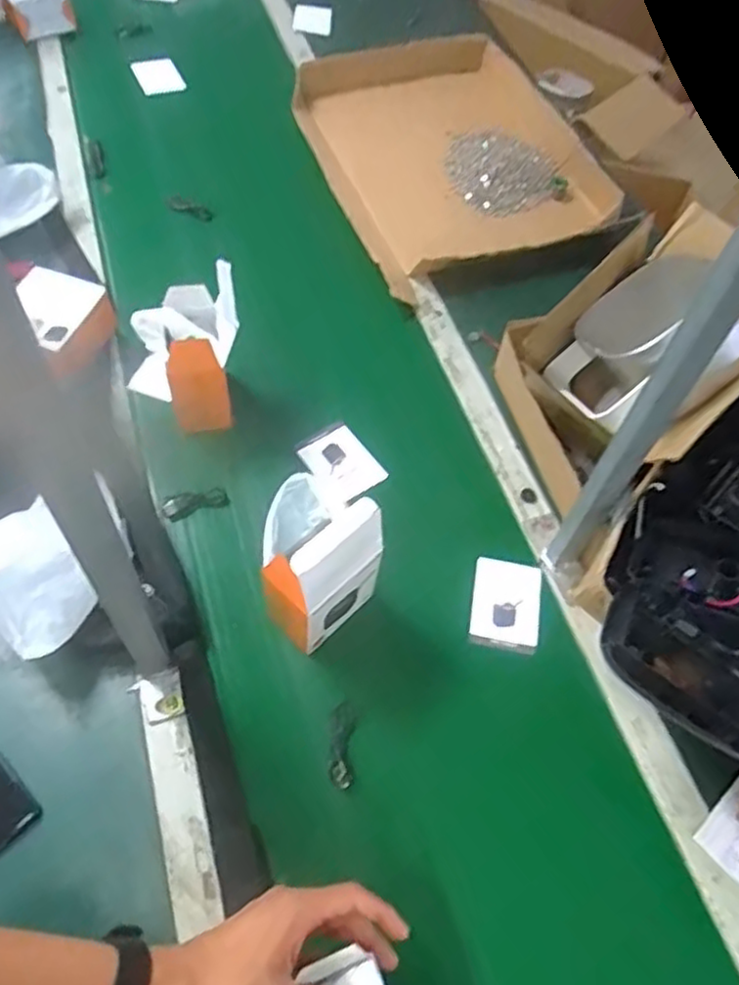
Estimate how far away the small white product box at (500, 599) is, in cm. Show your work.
Edge pixels: (506, 561), (506, 649)
True size ≈ 9.5 cm
Size in pixels = 649 - 561 = 88 px
Focal length ≈ 700 px
Distance from the camera = focal length × true size / size in pixels = 700 × 9.5 / 88 = 75.6 cm
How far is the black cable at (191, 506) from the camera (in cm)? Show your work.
Edge pixels: (161, 512), (227, 493)
True size ≈ 7.6 cm
Size in pixels = √((227 - 161)² + (512 - 493)²) = 69 px
Distance from the camera = focal length × true size / size in pixels = 700 × 7.6 / 69 = 77.1 cm
